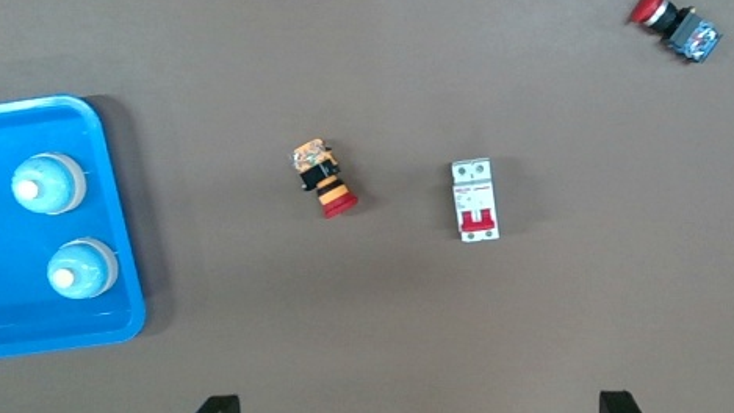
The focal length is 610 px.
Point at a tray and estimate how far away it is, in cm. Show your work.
Pixel: (10, 312)
Opposite edges: (21, 101), (52, 349)
Size in pixels = √((52 − 21)² + (349 − 101)²) = 250 px
True size ≈ 26.1 cm
Depth = focal length × true size / size in pixels = 610 × 26.1 / 250 = 63.7 cm
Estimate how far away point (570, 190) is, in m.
0.62
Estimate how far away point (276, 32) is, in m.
0.61
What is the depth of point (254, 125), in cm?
62.3
